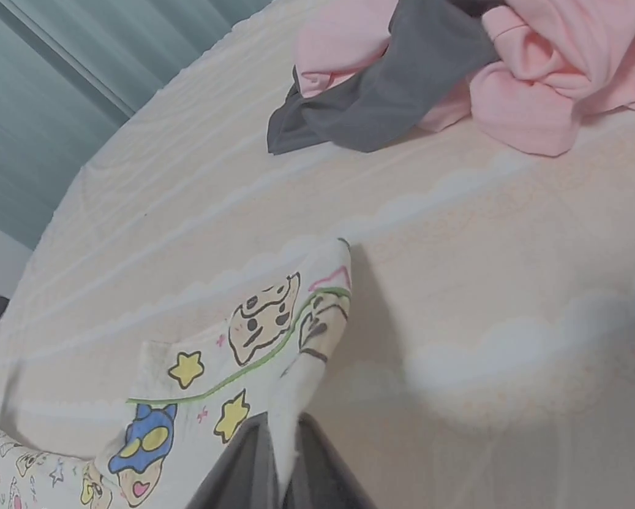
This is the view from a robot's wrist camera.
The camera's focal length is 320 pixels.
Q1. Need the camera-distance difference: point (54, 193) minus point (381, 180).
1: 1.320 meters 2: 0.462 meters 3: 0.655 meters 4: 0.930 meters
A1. 1: 1.320 meters

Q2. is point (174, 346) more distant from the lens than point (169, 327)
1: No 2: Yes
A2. 1: No

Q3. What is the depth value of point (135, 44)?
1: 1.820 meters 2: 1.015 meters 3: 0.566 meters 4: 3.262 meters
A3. 2: 1.015 meters

